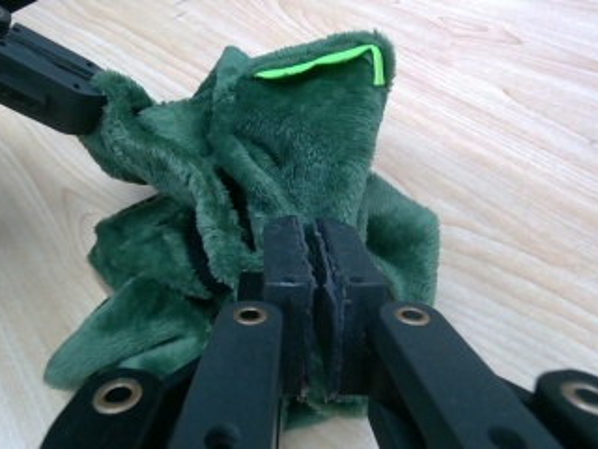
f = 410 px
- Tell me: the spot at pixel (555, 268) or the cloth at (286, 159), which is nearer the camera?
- Going with the cloth at (286, 159).
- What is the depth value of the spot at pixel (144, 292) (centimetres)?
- Roughly 15.8 centimetres from the viewpoint.
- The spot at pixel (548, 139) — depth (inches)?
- Looks like 9.0 inches.
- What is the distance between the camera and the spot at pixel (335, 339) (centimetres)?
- Roughly 7.6 centimetres from the viewpoint.
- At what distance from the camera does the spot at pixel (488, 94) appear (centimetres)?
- Close to 25.5 centimetres.
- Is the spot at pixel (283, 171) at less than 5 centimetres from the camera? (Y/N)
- N
